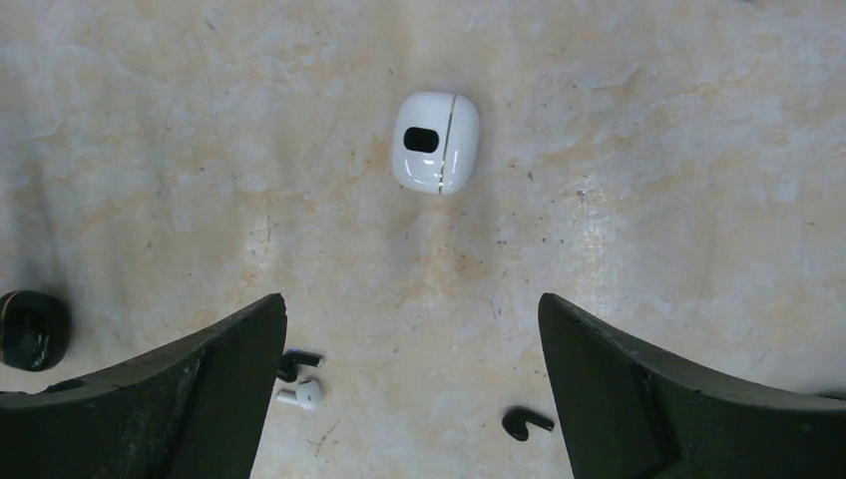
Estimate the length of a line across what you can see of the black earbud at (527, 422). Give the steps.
True span ≈ 2.0 cm
Endpoints: (520, 440), (533, 411)
Apparent span = √((533 − 520)² + (440 − 411)²) = 32 px
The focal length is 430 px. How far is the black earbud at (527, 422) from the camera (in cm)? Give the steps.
Distance = focal length × true span / apparent span = 430 × 2.0 / 32 = 26.9 cm
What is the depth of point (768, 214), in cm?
23.0
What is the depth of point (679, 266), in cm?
24.0
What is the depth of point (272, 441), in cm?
29.1
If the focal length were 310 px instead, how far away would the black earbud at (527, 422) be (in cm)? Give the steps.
Distance = focal length × true span / apparent span = 310 × 2.0 / 32 = 19.4 cm
